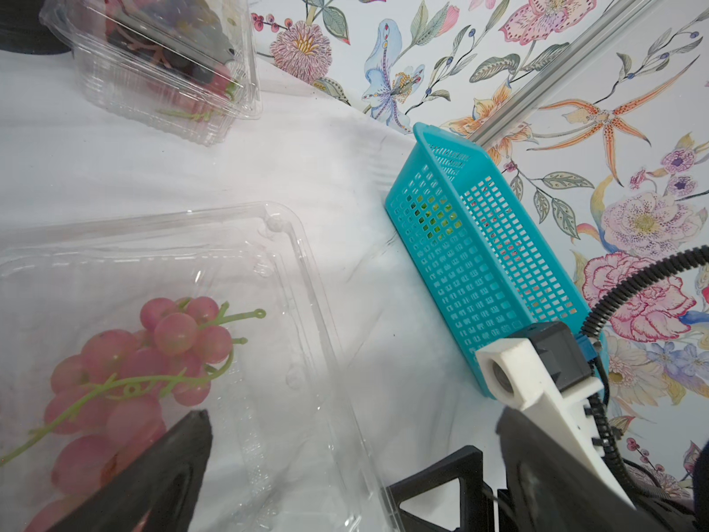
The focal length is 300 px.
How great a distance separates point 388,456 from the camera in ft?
0.801

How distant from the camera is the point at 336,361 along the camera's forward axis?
25.4 centimetres

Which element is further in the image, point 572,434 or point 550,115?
point 550,115

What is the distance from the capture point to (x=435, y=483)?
0.658 ft

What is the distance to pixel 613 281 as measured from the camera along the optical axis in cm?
54.2

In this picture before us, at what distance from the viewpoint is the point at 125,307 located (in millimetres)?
178

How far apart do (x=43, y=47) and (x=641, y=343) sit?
828 millimetres

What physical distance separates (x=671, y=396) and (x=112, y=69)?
80.9cm

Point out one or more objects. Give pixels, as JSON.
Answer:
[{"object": "clear container", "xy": [303, 257]}]

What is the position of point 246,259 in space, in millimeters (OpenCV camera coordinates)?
(-88, -5, 244)

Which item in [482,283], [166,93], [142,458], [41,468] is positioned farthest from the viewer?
[482,283]

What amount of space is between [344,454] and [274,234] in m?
0.178

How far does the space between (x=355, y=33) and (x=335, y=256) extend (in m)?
0.323

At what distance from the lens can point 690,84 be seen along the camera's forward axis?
47.4cm

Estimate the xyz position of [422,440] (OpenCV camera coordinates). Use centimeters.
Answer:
(6.3, 14.8, 27.4)

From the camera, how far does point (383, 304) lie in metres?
0.326

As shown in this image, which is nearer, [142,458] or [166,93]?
[142,458]

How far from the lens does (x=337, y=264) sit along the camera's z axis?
310 millimetres
